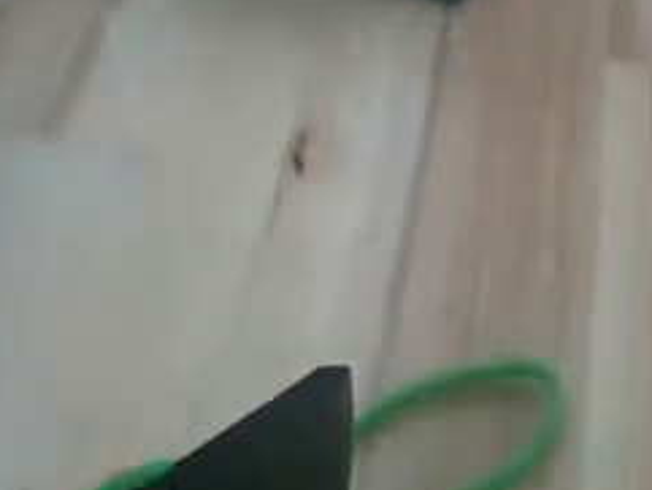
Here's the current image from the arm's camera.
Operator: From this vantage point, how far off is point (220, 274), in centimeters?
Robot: 16.2 centimetres
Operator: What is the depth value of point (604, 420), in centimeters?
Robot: 13.1 centimetres
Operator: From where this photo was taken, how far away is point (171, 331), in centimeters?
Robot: 15.7 centimetres
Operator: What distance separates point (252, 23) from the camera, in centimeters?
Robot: 19.8 centimetres
